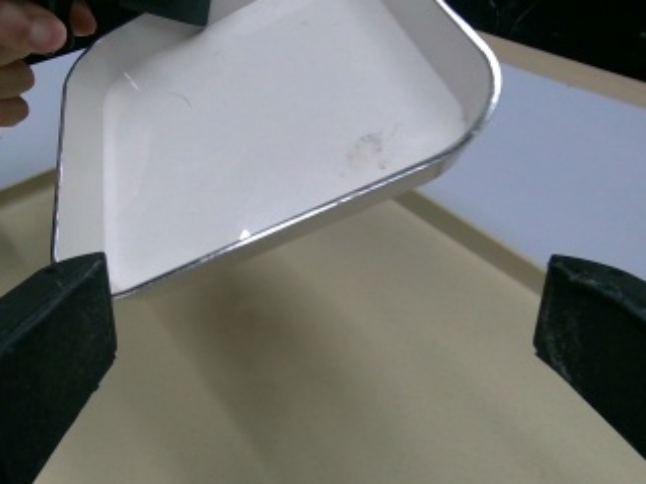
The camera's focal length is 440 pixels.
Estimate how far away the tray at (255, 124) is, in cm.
15.2
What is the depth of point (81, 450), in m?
0.188
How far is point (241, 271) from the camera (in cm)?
25.5
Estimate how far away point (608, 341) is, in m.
0.072
